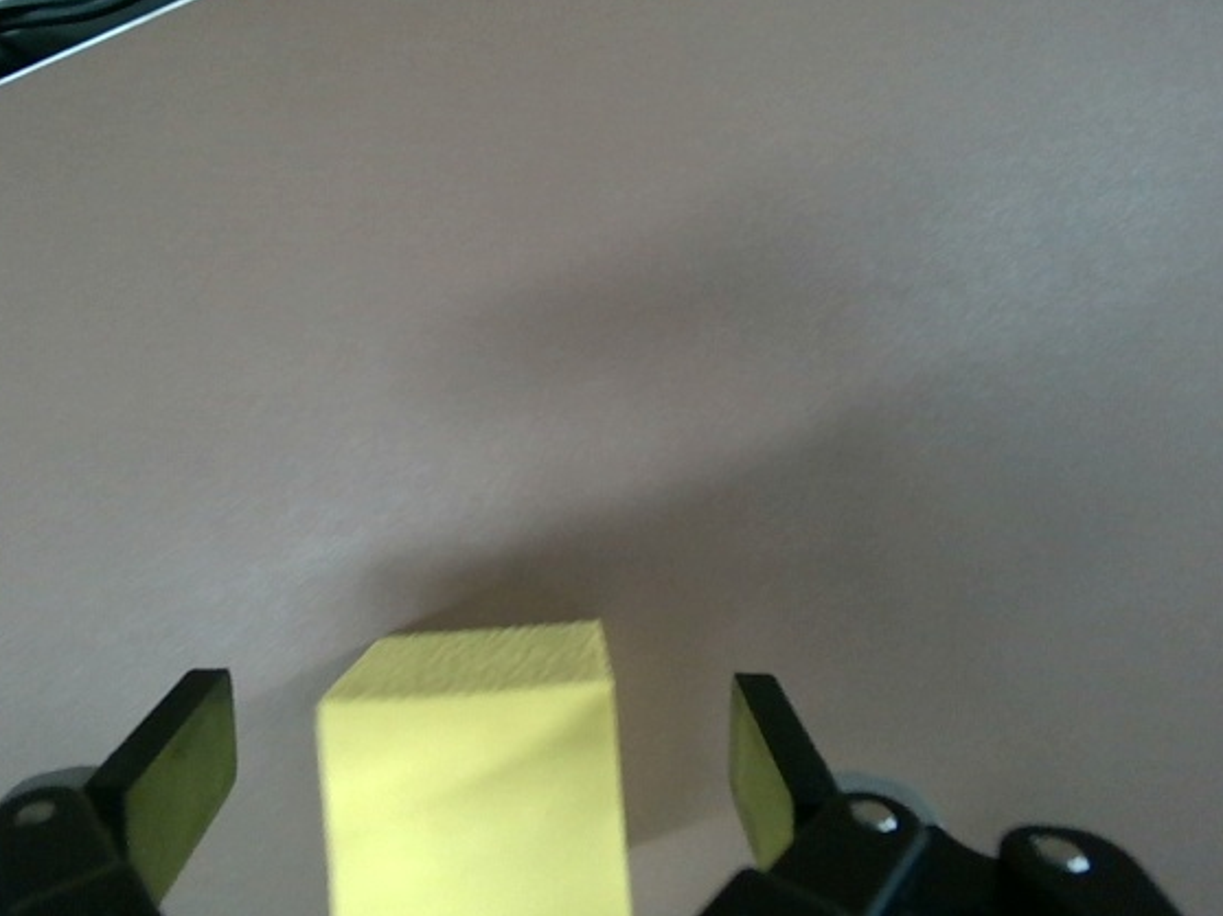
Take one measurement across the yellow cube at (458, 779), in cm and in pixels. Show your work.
Physical size ≈ 6.0 cm
Opposite edges: (320, 789), (618, 768)
Apparent size = sqrt((618 - 320)^2 + (789 - 768)^2) = 299 px
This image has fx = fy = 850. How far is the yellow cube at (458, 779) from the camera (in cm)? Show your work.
Distance = focal length * physical size / apparent size = 850 * 6.0 / 299 = 17.1 cm
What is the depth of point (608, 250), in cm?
23.5
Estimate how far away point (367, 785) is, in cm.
17.1
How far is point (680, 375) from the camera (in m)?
0.232
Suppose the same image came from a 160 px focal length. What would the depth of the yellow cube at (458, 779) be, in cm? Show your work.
Distance = focal length * physical size / apparent size = 160 * 6.0 / 299 = 3.2 cm
